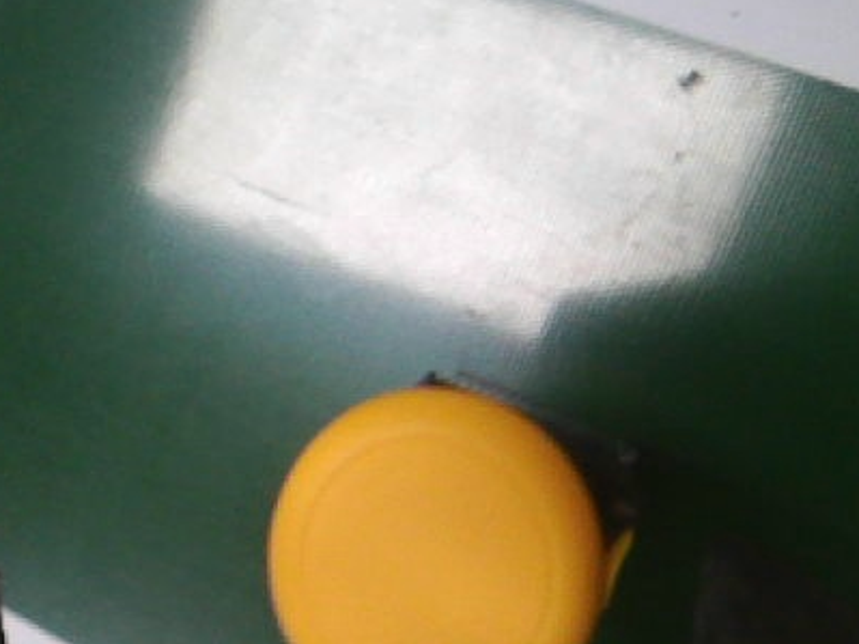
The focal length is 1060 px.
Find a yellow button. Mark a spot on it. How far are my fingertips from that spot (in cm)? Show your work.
Where the fingertips would meet: pixel (369, 636), depth: about 11.7 cm
Yellow button: pixel (438, 558), depth: about 11.9 cm
Forward = object depth - fingertip depth = 11.9 - 11.7 = 0.2 cm
Right of the fingertips: about 0.8 cm
Down from the fingertips: about -0.8 cm
Straight-line distance = sqrt(forward^2 + right^2 + down^2) = sqrt(0.2^2 + 0.8^2 + (-0.8)^2) = 1.1 cm
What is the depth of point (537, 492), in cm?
11.7
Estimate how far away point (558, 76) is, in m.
0.187
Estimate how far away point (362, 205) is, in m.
0.198
